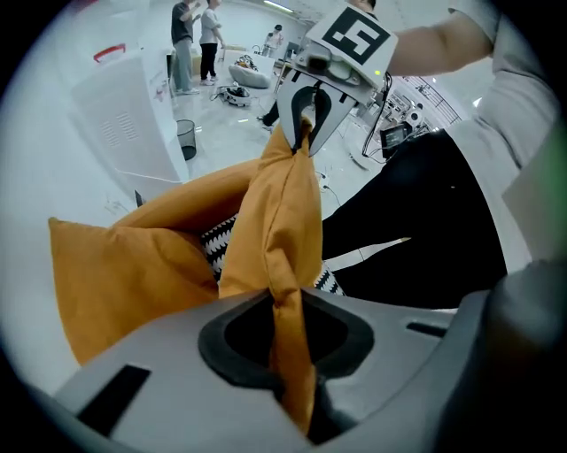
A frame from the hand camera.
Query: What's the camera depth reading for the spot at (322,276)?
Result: ~52 cm
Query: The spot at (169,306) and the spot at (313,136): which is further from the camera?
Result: the spot at (169,306)
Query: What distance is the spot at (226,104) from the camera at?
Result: ~147 cm
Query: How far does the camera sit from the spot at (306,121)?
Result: ~16 cm
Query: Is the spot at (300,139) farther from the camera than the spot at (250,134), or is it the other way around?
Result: the spot at (250,134)
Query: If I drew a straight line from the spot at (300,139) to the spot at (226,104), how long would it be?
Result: ~226 cm
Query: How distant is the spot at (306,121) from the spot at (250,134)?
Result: ~150 cm
